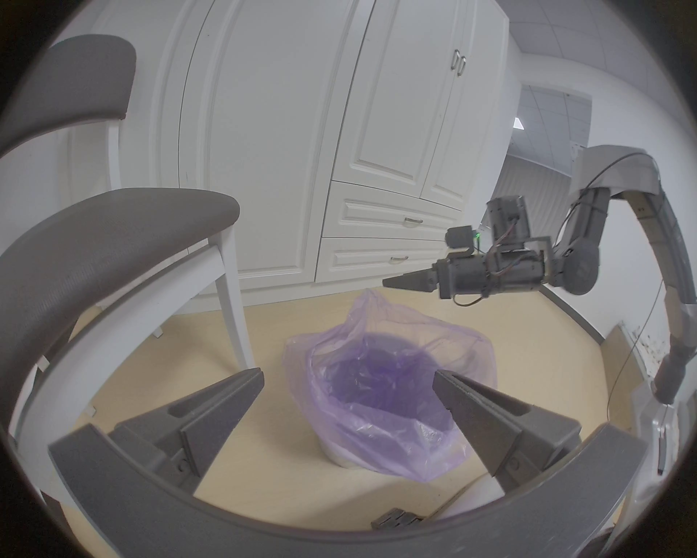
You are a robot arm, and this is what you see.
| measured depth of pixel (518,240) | 18.5 cm |
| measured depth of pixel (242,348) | 30.4 cm |
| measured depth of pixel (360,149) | 48.7 cm |
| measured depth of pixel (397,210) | 68.2 cm |
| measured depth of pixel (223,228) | 16.7 cm |
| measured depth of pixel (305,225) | 55.4 cm |
